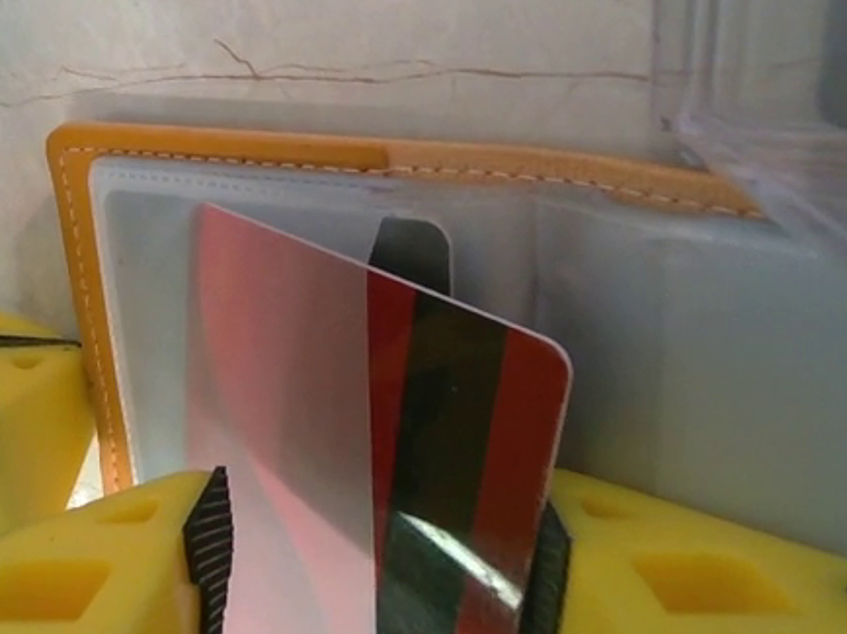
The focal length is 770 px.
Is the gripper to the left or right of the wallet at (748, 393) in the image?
left

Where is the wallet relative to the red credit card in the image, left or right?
right

